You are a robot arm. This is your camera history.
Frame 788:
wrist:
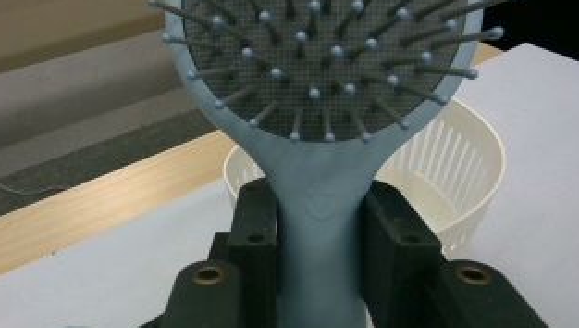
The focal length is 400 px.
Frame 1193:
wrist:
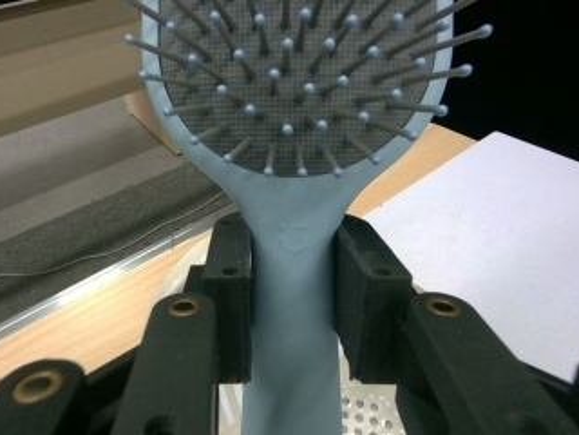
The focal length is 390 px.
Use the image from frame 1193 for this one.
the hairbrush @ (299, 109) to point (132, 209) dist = 146.7 centimetres
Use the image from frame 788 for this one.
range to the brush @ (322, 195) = 9.0 centimetres
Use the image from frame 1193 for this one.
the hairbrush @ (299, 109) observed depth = 8.5 centimetres
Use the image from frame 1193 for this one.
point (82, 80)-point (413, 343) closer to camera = point (413, 343)
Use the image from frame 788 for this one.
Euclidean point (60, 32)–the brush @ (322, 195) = 151.4 centimetres
